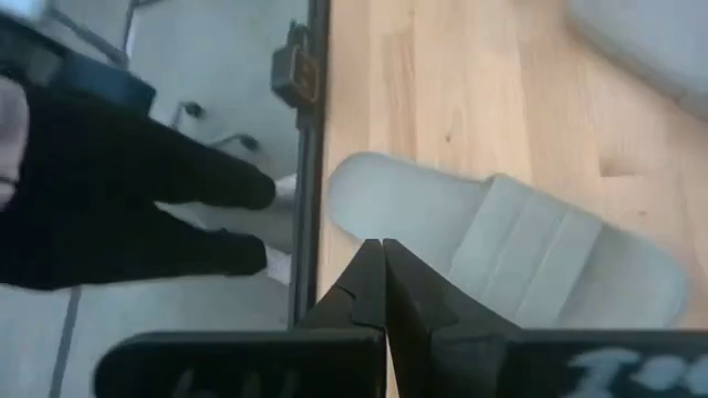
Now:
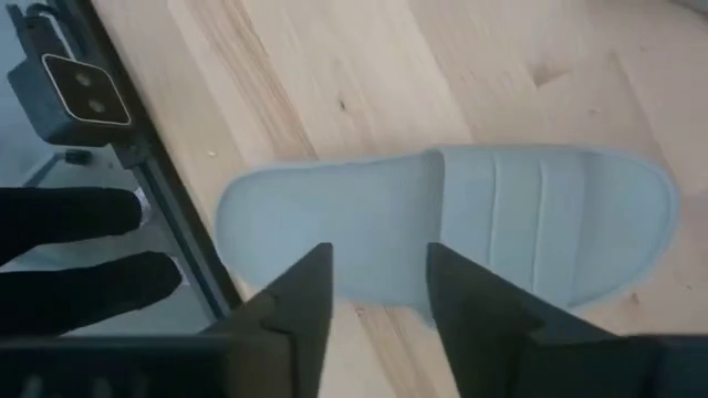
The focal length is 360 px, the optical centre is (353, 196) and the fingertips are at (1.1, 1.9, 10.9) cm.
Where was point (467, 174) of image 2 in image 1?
[502, 200]
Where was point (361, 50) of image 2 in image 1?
[477, 109]
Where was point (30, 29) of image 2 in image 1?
[294, 33]
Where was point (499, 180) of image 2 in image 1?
[524, 215]
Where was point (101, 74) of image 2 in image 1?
[313, 68]
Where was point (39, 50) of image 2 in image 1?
[294, 43]
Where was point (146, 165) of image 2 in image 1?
[309, 129]
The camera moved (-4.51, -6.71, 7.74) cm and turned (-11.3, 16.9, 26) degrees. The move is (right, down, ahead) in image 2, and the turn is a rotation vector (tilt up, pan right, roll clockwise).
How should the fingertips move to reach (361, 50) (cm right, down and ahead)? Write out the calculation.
In image 1: (477, 109)
Lens distortion: small
Corrected for the turn = (477, 109) rotated by (11.3, -16.9, -26) degrees = (306, 11)
Parallax in x = 306 − 361 = -55 px
Pixels from centre = 306 − 353 = -47 px
Depth = (focal length × move right − pixels from centre × move ahead) ÷ parallax = (360 × (-4.51) − (-47) × 7.74) ÷ (-55) = (-1623.6 − (-363.78)) ÷ (-55) = -1259.82 ÷ (-55) = 22.9 cm
Right of the camera = (x − centre x) × depth ÷ focal length = (361 − 353) × 22.9 ÷ 360 = 0.5 cm
Down from the camera = (y − centre y) × depth ÷ focal length = (50 − 196) × 22.9 ÷ 360 = -9.3 cm
From the fingertips = (right, down, depth) − fingertips = (0.5, -9.3, 22.9) − (1.1, 1.9, 10.9) = (-0.6, -11.2, 12.0) cm
Between the fingers? no
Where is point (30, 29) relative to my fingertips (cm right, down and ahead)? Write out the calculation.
In image 1: (294, 33)
Lens distortion: small
Corrected for the turn = (294, 33) rotated by (11.3, -16.9, -26) degrees = (58, -8)
Parallax in y = -8 − 29 = -37 px
Pixels from centre = -8 − 196 = -204 px
Depth = (focal length × move down − pixels from centre × move ahead) ÷ parallax = (360 × (-6.71) − (-204) × 7.74) ÷ (-37) = (-2415.6 − (-1578.96)) ÷ (-37) = -836.64 ÷ (-37) = 22.6 cm
Right of the camera ≈ -20.5 cm
Down from the camera ≈ -10.7 cm
From the fingertips = (right, down, depth) − fingertips = (-20.5, -10.7, 22.6) − (1.1, 1.9, 10.9) = (-21.6, -12.6, 11.7) cm
Between the fingers? no
